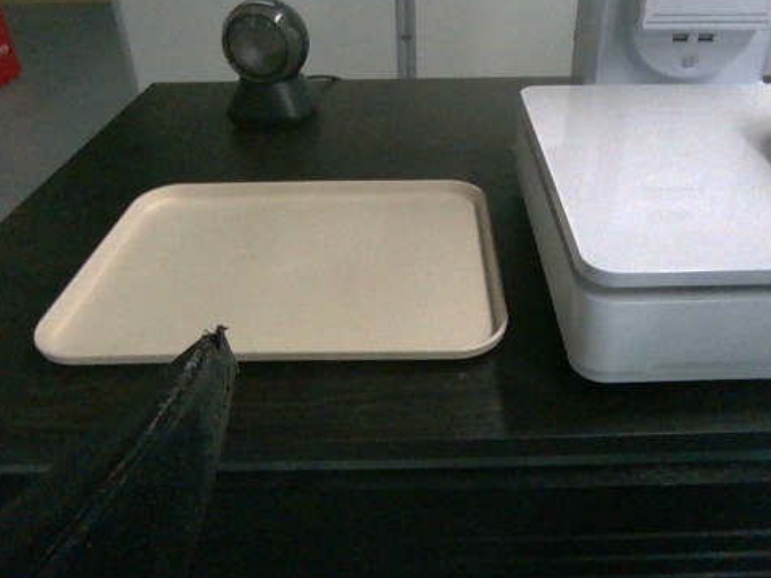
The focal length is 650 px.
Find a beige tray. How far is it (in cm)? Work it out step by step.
Location: (315, 270)
Edges: (77, 275), (496, 267)
Size in the image = √((496 − 77)² + (275 − 267)²) = 419 px
Actual size ≈ 30.1 cm
Distance from the camera = focal length × actual size / size in the image = 650 × 30.1 / 419 = 46.7 cm
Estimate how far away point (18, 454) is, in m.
0.348
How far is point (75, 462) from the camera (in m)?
0.073
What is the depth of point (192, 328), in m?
0.427
